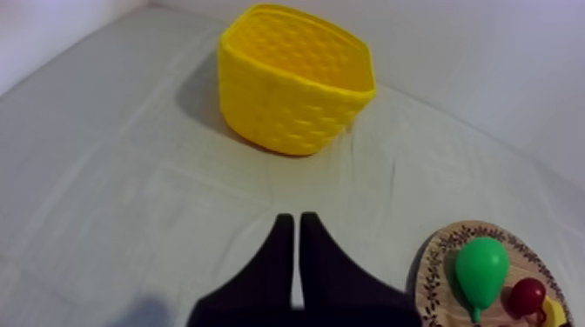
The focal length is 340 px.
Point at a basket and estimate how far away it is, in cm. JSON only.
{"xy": [294, 82], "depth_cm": 34.0}
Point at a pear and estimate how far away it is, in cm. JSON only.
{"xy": [480, 269], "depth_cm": 32.3}
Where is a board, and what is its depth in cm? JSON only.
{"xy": [433, 277], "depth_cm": 34.8}
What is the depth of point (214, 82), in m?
0.495
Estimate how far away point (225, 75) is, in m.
0.367
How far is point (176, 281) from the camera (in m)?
0.273
